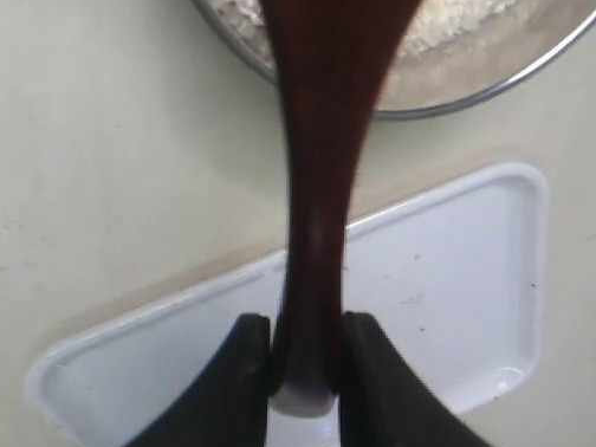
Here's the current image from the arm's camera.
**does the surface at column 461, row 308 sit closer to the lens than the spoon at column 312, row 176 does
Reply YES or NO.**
NO.

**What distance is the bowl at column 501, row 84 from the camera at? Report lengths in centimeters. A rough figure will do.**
~16 cm.

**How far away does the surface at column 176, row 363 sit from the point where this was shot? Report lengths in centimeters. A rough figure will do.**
~28 cm.

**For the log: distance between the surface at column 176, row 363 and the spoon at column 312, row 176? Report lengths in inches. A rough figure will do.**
~9 in.

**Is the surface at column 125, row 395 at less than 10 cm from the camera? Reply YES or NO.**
NO.

